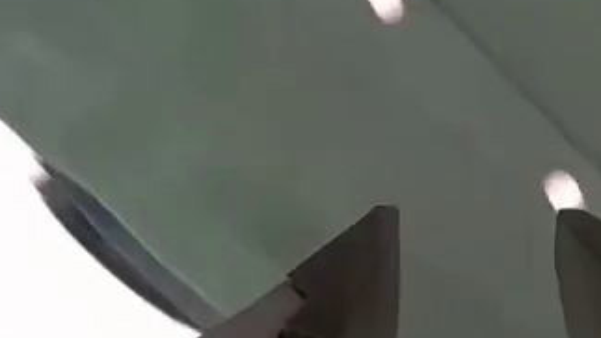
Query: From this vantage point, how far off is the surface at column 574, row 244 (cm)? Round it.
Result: Somewhere near 9 centimeters.
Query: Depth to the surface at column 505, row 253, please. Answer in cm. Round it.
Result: Approximately 19 centimeters.
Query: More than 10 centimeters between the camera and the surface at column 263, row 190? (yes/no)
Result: yes
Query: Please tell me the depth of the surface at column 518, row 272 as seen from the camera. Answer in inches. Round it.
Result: I'd say 8 inches.
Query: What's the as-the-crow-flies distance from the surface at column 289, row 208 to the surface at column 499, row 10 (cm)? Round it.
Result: Somewhere around 10 centimeters.
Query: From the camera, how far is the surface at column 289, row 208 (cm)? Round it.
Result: Roughly 21 centimeters from the viewpoint.
